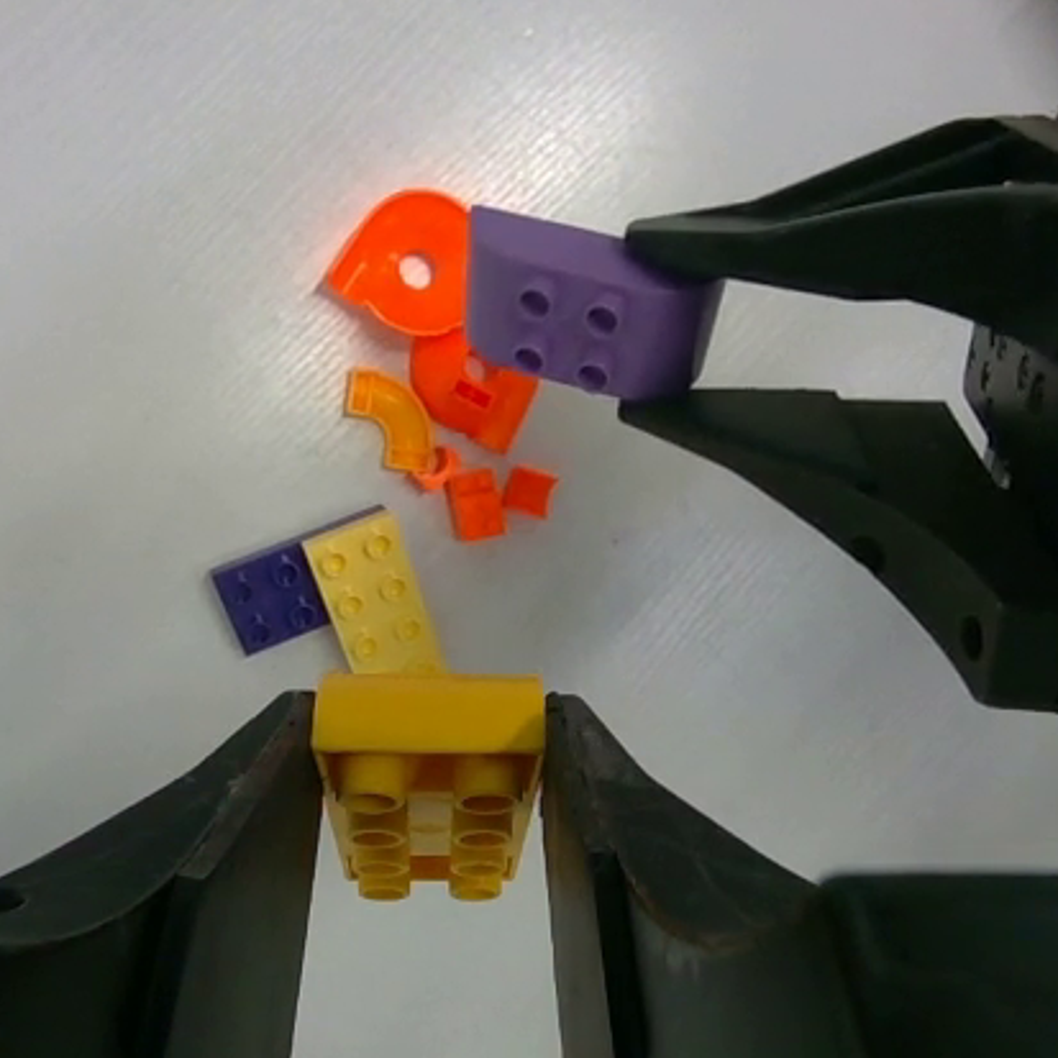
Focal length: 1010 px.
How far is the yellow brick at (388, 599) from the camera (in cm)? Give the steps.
True size ≈ 3.1 cm
Endpoints: (332, 620), (419, 588)
Apparent size = sqrt((419 - 332)^2 + (620 - 588)^2) = 93 px
Depth = focal length * true size / apparent size = 1010 * 3.1 / 93 = 33.7 cm
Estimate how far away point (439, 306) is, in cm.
33.8
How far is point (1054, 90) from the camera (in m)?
0.39
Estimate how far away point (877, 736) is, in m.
0.42
